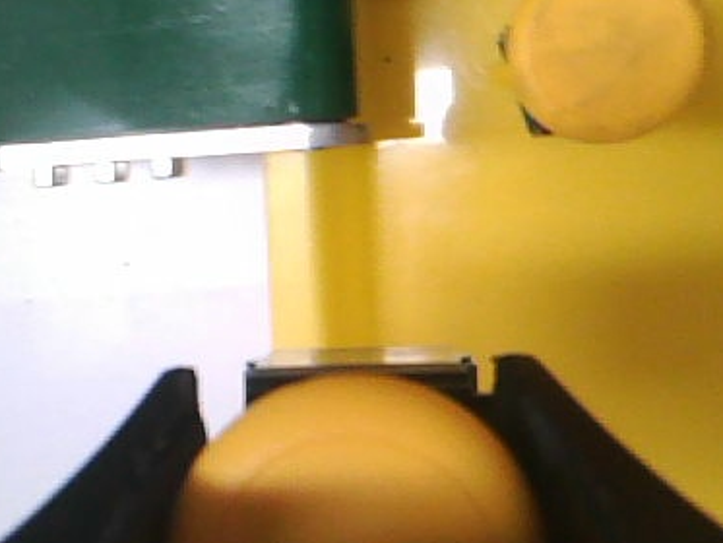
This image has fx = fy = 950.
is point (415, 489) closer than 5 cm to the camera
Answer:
no
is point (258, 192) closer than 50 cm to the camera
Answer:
yes
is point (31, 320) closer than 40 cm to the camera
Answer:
yes
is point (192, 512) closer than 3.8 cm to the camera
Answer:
no
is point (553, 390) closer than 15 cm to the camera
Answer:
yes
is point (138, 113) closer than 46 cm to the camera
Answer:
yes
